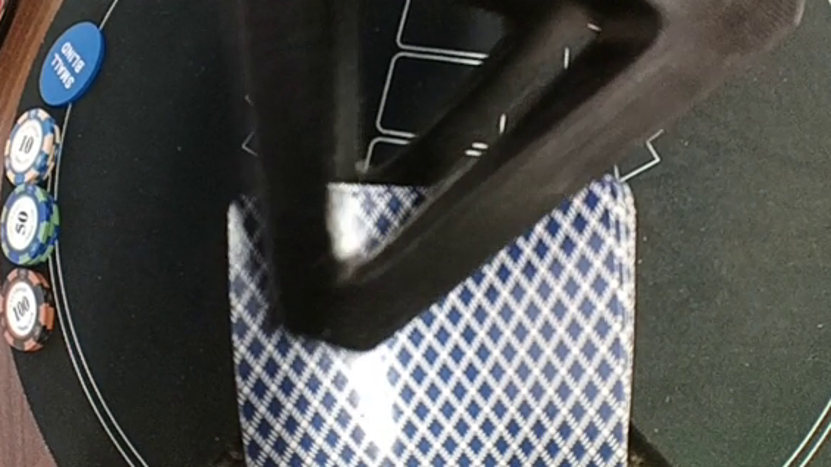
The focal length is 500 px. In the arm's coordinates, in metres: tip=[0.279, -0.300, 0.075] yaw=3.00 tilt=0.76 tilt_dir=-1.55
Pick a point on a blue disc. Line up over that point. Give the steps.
Blue disc: pixel (74, 59)
Where the gripper would land: (437, 418)
Error right in the picture ≈ -0.200 m
Error up in the picture ≈ 0.138 m
Picture right, in the arm's axes = (cos(yaw), sin(yaw)) = (cos(3.00), sin(3.00)) = (-0.990, 0.141)
Picture up, in the arm's axes = (-sin(yaw), cos(yaw)) = (-0.141, -0.990)
Move = error right × picture right + error up × picture up = -0.200 × (-0.990, 0.141) + 0.138 × (-0.141, -0.990) = (0.179, -0.165) m
Target = tip + move = (0.279, -0.300) + (0.179, -0.165) = (0.458, -0.465) m
Length of the move = √(0.179² + (-0.165)²) = 0.243 m
Lined up already (within 0.02 m)? 0.243 ≥ 0.02, so no
